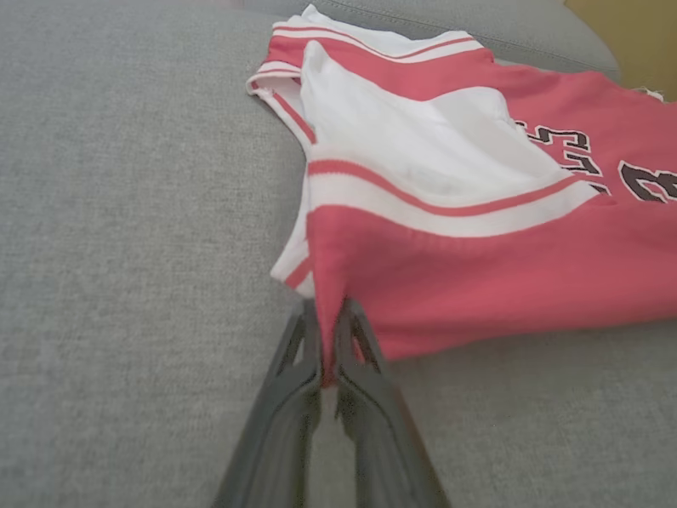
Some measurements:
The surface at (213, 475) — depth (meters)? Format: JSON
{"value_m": 0.103}
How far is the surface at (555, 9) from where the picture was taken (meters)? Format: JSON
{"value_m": 0.702}
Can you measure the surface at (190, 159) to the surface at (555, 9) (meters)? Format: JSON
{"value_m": 0.769}
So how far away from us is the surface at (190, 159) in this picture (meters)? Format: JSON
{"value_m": 0.172}
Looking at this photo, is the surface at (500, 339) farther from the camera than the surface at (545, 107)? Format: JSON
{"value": false}
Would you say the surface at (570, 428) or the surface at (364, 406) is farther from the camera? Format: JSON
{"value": "surface at (570, 428)"}
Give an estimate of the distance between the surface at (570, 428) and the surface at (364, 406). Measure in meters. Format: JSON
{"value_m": 0.104}
